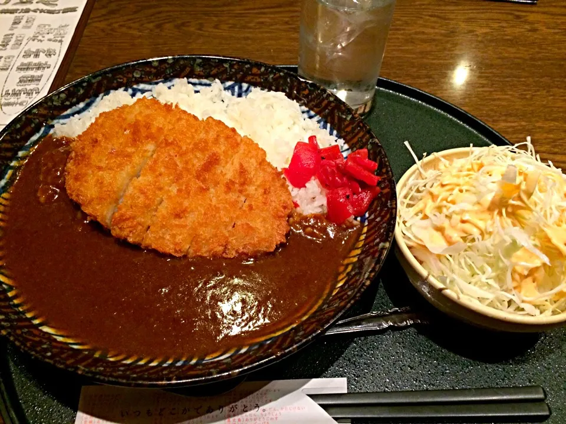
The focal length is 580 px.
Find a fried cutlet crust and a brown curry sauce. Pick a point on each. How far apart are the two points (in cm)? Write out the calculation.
Fried cutlet crust: at (178, 183), depth ≈ 40.7 cm
Brown curry sauce: at (154, 281), depth ≈ 37.7 cm
Difference in the image plane ≈ 6.5 cm
Depth difference = 40.7 − 37.7 = 3.0 cm
Distance = √(difference in the image plane² + depth difference²) = √(6.5² + 3.0²) = 7.2 cm
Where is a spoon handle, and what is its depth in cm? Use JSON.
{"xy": [378, 321], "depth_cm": 38.2}
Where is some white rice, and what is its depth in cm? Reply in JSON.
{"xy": [235, 113], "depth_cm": 47.4}
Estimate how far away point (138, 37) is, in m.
0.624
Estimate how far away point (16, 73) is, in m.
0.570
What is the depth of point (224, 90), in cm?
49.4
